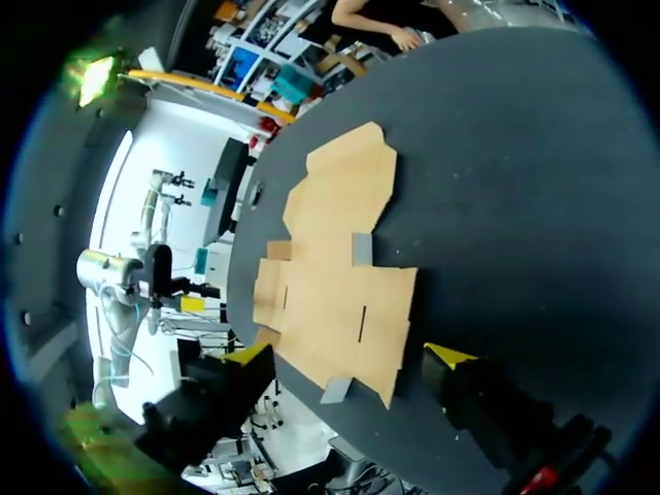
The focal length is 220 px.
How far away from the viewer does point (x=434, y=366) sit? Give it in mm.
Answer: 92 millimeters
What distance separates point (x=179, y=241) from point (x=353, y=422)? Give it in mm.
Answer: 3200 millimeters
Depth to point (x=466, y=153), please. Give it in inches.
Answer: 7.1 inches
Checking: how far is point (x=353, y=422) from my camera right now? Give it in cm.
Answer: 23.1 centimeters
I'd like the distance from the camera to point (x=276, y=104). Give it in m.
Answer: 2.531 meters
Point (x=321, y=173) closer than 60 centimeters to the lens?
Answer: Yes
